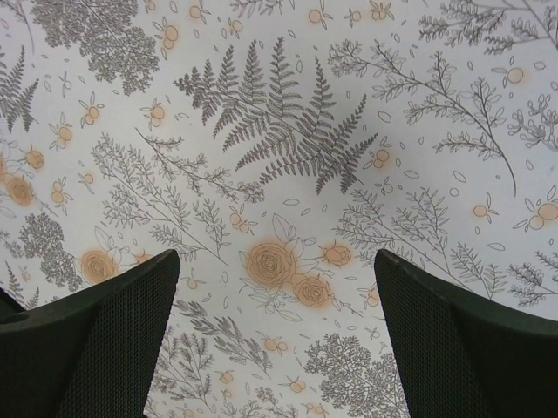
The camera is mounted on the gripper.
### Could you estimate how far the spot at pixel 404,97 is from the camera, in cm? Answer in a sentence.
The spot at pixel 404,97 lies at roughly 23.2cm from the camera.

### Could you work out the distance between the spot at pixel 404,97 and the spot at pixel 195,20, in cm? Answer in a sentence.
A string stretched from the spot at pixel 404,97 to the spot at pixel 195,20 would measure 16.0cm.

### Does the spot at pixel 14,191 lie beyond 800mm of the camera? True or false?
false

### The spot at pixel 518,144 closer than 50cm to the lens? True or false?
true

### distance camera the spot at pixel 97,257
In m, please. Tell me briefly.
The depth of the spot at pixel 97,257 is 0.324m.

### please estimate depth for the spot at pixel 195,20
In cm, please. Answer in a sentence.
The camera is separated from the spot at pixel 195,20 by 24.9cm.

